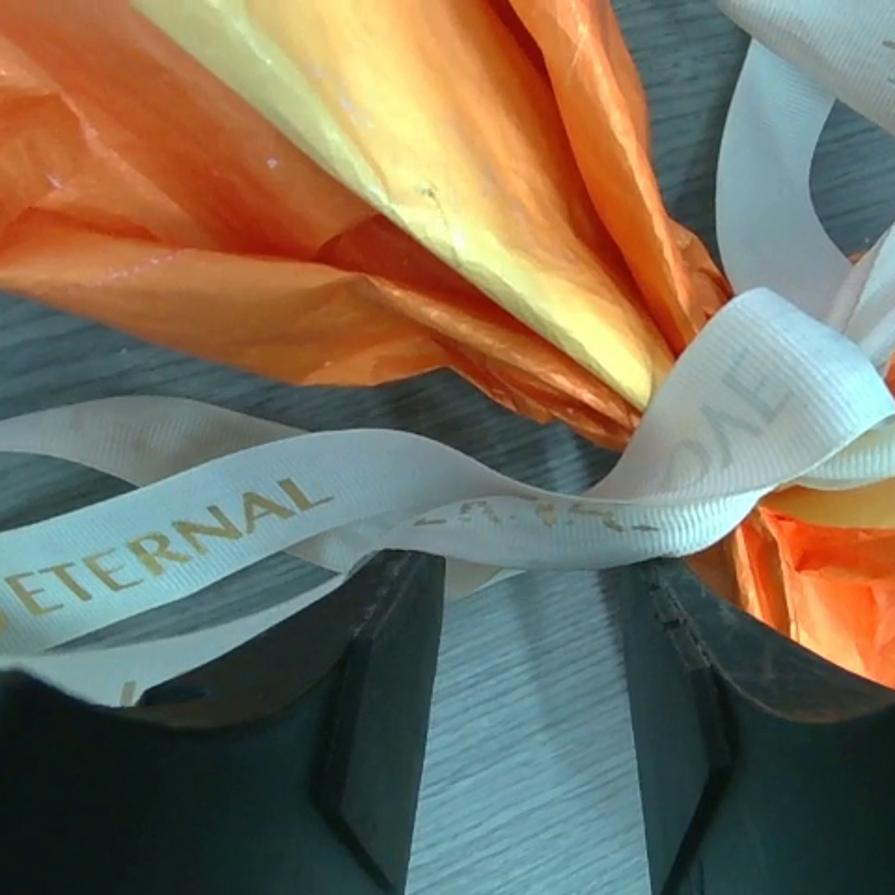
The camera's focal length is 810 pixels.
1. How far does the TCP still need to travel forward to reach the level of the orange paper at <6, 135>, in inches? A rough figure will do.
1 inch.
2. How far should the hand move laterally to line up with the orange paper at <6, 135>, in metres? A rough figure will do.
Left 0.07 metres.
